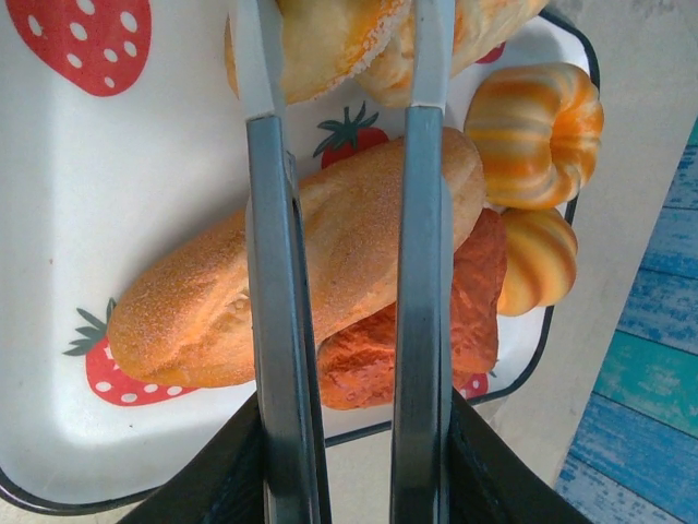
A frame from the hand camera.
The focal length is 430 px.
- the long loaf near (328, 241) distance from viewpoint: 17.0 centimetres
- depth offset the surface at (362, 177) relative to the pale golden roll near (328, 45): 5.3 centimetres
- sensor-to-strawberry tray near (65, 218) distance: 15.8 centimetres
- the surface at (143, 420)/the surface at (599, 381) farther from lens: The surface at (599, 381)
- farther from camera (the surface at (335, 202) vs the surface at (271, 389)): The surface at (335, 202)
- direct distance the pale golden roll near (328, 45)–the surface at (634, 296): 53.0 centimetres
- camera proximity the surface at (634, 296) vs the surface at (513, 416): The surface at (513, 416)
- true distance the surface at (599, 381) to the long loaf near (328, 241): 49.0 centimetres
